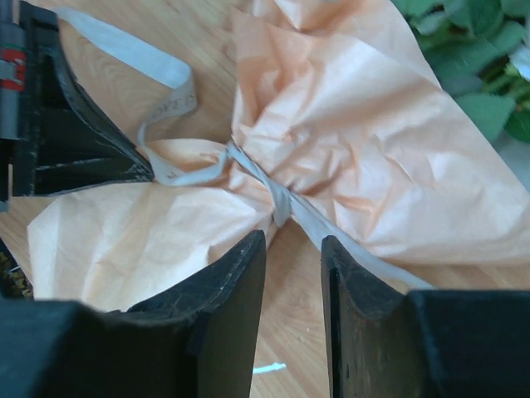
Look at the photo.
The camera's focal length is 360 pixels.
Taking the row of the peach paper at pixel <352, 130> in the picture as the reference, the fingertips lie below it.
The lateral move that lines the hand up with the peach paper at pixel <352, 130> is 34 mm right.
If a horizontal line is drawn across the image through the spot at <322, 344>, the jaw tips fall above it.
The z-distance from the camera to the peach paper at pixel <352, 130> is 216 mm.
